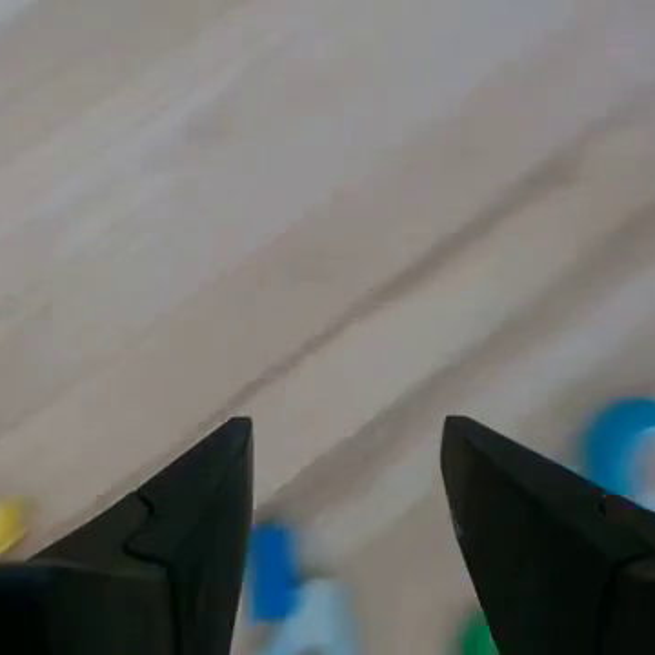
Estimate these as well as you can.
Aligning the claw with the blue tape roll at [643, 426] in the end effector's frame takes 6.0 inches to the right and 3.0 inches down.
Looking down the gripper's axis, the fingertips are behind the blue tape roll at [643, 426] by 5.6 inches.
